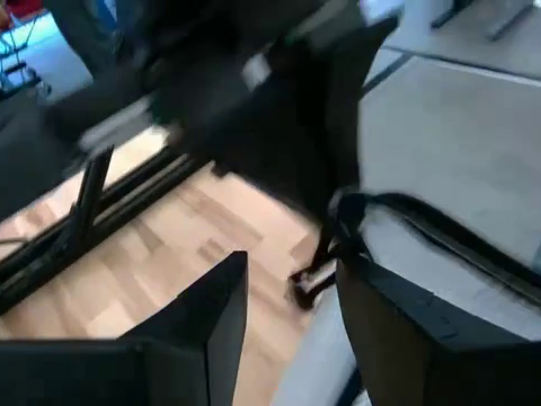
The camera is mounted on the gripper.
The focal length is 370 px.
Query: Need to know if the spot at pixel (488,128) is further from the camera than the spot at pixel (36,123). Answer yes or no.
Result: yes
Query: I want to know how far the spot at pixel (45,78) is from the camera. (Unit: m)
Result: 2.72
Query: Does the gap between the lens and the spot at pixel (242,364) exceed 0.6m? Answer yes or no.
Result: no
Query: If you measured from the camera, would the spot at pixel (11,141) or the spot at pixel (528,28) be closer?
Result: spot at pixel (11,141)
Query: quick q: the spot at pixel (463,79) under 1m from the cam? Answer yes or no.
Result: no
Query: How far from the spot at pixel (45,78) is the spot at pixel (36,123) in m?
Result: 3.25
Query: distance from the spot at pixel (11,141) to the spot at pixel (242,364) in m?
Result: 0.33
